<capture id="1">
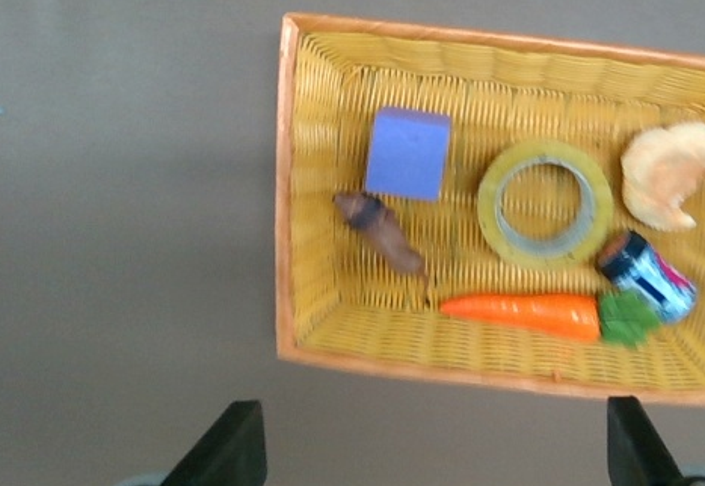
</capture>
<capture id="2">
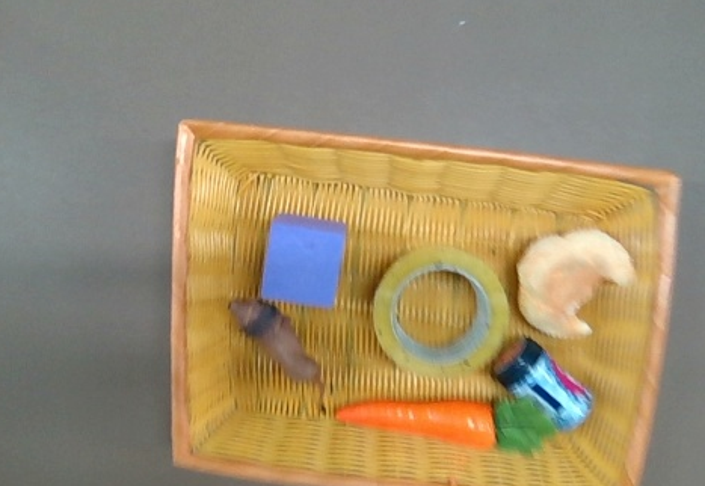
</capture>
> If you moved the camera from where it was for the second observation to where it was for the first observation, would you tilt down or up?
down
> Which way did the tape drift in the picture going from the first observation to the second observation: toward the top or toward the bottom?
toward the bottom
